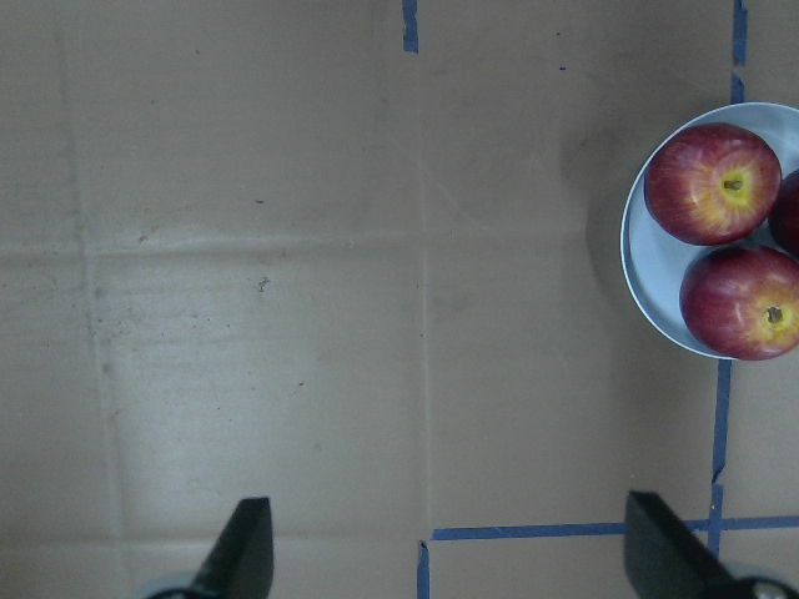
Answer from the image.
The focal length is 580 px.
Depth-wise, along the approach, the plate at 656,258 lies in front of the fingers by 26.7 cm.
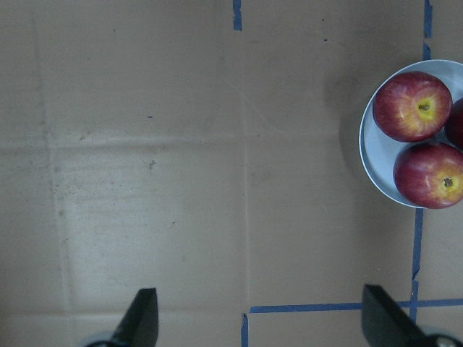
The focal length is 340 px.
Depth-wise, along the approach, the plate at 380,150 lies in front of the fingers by 26.8 cm.
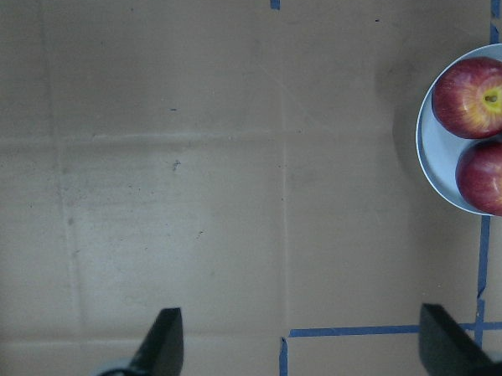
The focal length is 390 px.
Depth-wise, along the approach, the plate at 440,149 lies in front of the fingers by 26.7 cm.
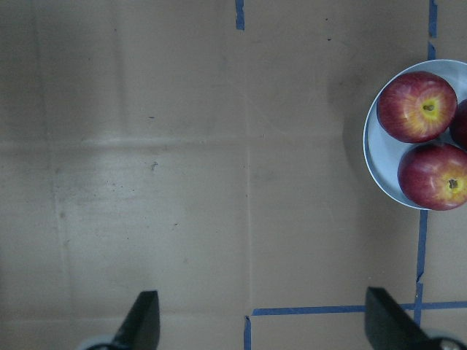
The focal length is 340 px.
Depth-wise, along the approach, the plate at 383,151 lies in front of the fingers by 26.6 cm.
